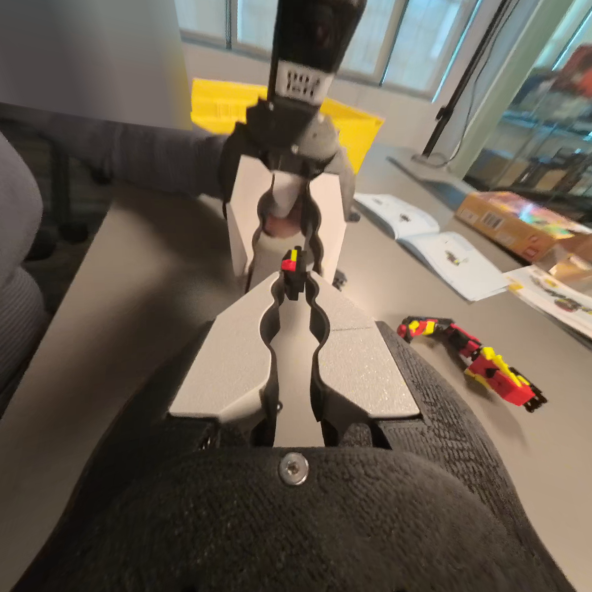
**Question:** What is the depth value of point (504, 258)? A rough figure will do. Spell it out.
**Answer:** Forty centimetres.

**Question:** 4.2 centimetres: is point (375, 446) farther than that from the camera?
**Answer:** Yes.

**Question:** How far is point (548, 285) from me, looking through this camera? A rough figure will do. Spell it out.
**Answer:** Thirty-five centimetres.

